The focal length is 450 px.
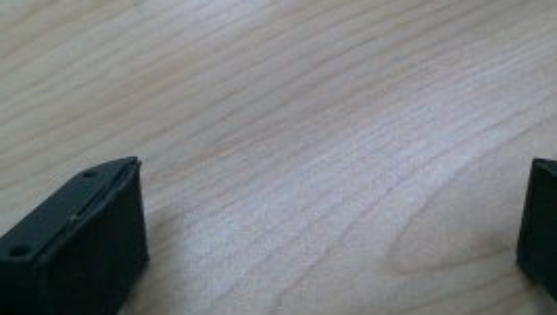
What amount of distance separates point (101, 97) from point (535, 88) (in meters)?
0.116

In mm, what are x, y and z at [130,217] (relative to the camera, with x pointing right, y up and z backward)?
(-27, -11, -83)

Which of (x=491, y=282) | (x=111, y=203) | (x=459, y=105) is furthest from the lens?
(x=459, y=105)

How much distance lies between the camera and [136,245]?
8.7cm

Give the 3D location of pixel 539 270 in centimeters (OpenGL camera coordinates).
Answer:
(5.3, -2.3, -9.0)

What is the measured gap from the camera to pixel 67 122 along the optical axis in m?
0.118

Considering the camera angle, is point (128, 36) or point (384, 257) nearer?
point (384, 257)

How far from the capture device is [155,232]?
104 millimetres

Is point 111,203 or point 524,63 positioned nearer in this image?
point 111,203

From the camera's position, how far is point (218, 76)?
0.406 feet

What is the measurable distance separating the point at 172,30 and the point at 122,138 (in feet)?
0.122

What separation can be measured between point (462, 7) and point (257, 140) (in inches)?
2.98

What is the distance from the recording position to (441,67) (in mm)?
124

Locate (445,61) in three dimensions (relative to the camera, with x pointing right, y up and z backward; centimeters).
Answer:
(4.7, 2.7, -12.5)

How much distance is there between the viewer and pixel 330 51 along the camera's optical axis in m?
0.127

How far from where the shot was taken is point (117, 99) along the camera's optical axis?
4.77 inches

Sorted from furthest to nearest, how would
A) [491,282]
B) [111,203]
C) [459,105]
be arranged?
[459,105] > [491,282] > [111,203]

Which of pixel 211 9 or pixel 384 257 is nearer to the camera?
pixel 384 257

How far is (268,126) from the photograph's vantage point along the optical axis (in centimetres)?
11.6

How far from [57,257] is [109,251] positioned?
0.014 m

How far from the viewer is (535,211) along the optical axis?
0.268 feet

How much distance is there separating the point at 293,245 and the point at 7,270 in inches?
2.29

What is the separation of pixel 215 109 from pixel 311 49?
33mm
